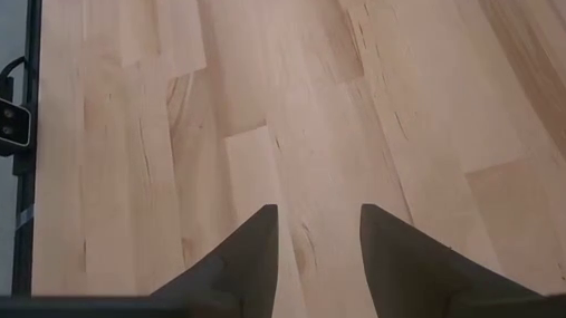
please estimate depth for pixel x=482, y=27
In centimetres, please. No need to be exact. ~30 centimetres
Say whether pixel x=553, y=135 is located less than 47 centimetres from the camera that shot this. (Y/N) Y
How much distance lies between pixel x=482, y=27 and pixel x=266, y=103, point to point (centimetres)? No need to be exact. ~20 centimetres
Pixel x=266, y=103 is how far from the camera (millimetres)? ~326 millimetres
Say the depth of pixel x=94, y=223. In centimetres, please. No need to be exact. ~33 centimetres
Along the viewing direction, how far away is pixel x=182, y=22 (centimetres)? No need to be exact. ~38 centimetres
